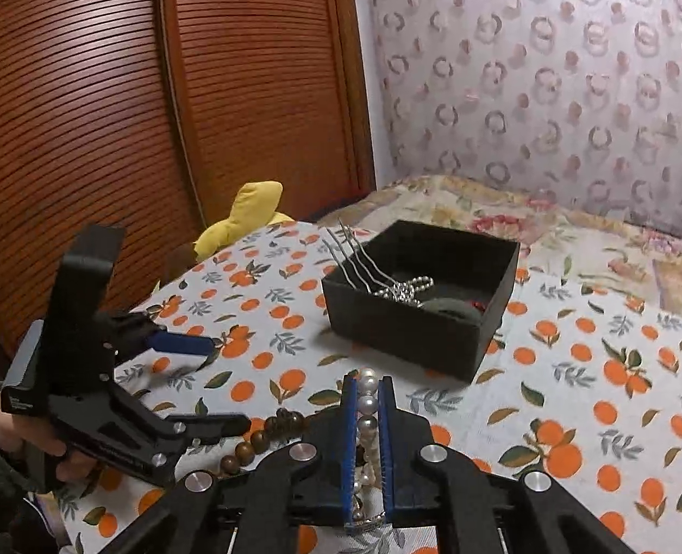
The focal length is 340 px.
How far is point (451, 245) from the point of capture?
0.312 meters

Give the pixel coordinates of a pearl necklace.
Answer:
(366, 403)

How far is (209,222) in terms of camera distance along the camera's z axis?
0.918m

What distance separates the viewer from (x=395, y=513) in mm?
61

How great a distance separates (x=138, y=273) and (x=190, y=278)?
516 mm

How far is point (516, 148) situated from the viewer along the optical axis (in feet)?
5.631

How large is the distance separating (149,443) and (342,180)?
131.6 cm

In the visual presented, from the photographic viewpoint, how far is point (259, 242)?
1.607 ft

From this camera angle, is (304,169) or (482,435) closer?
(482,435)

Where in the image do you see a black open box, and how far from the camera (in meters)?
[402, 333], 0.235 meters

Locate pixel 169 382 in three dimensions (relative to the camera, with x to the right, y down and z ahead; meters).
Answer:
(-0.158, 0.092, 0.266)

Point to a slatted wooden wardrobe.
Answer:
(70,100)

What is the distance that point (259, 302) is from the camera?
1.155 feet

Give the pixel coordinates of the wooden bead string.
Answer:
(254, 437)

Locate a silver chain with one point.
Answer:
(407, 289)

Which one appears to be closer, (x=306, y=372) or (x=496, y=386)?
(x=496, y=386)

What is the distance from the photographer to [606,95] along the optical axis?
119.7 centimetres

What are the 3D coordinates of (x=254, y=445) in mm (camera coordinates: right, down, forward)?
(-58, 108, 193)

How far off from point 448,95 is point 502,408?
6.956 feet

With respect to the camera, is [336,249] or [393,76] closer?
[336,249]

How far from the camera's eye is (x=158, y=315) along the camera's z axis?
1.199ft

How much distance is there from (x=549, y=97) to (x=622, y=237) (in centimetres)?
104.7
